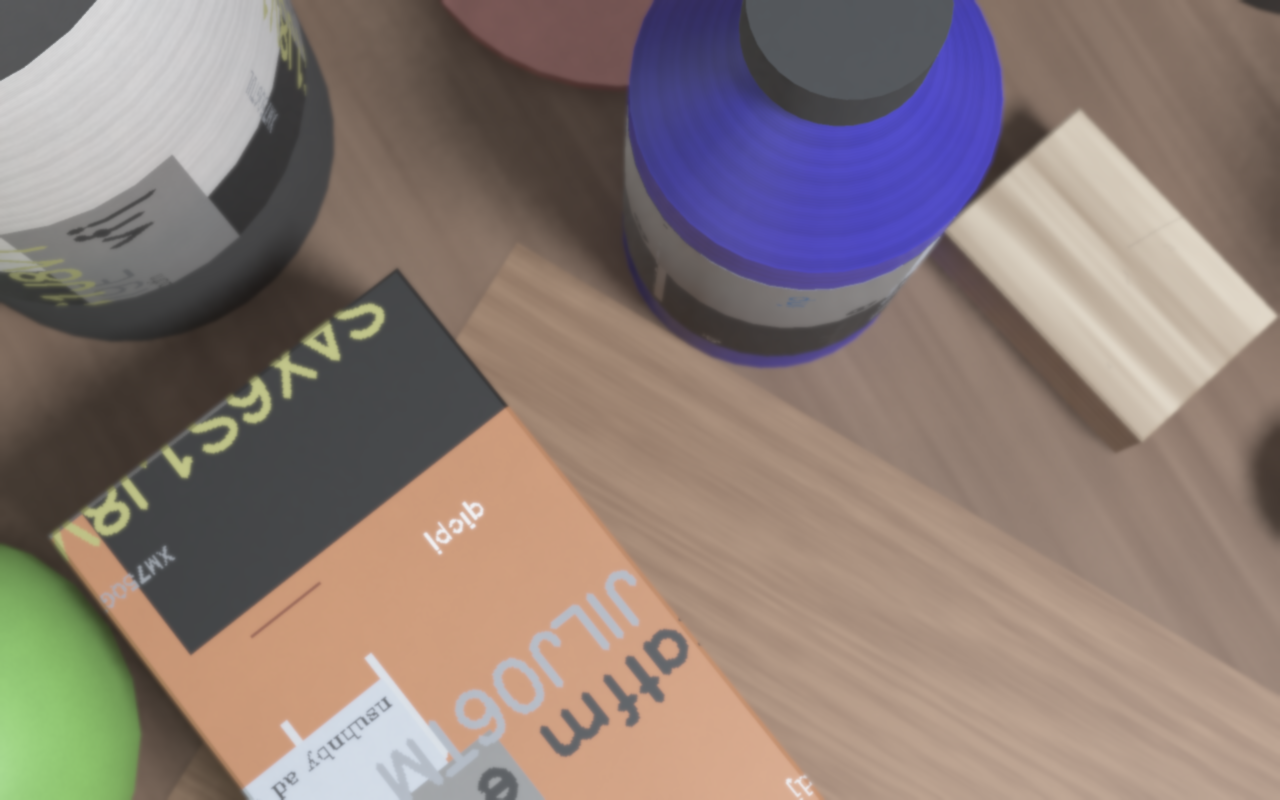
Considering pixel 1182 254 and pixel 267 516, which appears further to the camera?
pixel 1182 254

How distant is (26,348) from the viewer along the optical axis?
0.394m

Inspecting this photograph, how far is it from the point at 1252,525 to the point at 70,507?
250 millimetres

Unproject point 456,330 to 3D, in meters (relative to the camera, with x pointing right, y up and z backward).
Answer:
(-0.039, 0.015, -0.396)

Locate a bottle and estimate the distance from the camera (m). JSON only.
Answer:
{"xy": [798, 163], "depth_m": 0.286}

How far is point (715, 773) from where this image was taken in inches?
12.61

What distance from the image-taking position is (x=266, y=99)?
0.330 m

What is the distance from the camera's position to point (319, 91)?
0.381 meters

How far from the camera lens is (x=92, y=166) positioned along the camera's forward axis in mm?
284

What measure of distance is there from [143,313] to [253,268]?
2.4cm

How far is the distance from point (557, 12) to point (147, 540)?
15.1 cm

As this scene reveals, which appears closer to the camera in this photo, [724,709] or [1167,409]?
[724,709]

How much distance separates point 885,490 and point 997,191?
67 millimetres

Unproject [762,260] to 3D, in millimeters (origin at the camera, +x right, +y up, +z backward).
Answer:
(20, 23, -302)

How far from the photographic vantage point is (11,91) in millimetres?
247

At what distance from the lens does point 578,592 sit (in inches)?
12.77

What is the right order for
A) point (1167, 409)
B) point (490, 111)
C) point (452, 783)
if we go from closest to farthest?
point (452, 783), point (1167, 409), point (490, 111)

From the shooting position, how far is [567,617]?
0.324m
